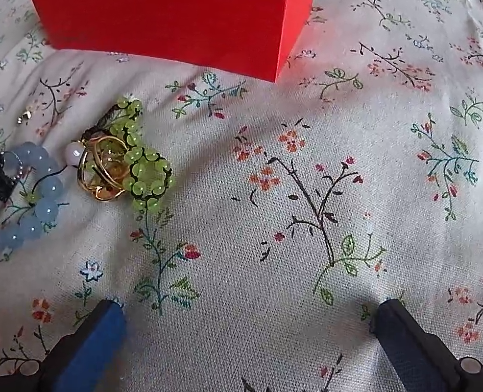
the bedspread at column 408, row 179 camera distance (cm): 12.4
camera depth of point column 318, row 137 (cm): 13.1
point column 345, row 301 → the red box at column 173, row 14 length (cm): 15.7
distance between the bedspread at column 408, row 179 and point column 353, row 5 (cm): 16.5
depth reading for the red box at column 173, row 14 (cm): 13.5
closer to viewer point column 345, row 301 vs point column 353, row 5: point column 345, row 301
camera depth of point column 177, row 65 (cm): 16.2
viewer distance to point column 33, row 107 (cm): 15.5
